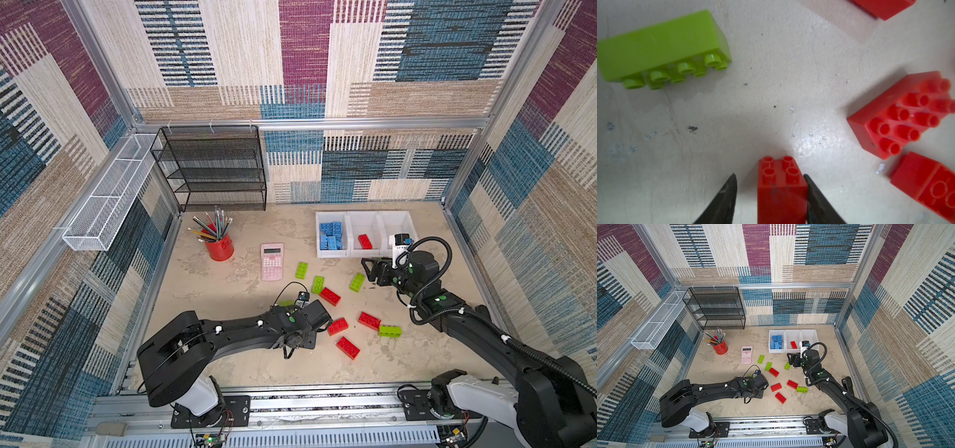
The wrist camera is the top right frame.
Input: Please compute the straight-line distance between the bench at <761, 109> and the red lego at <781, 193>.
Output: It comes to 5.7 cm.
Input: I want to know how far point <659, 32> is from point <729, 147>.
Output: Estimated: 8.2 cm.
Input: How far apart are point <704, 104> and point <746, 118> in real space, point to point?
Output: Roughly 3.5 cm.
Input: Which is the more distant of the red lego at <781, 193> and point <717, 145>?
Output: Looks like point <717, 145>.
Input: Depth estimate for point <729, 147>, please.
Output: Estimated at 10.5 cm.
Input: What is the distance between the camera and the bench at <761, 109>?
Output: 10.3 cm or so.
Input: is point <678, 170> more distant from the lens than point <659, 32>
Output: Yes
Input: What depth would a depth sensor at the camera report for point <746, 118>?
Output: Estimated at 10.3 cm.
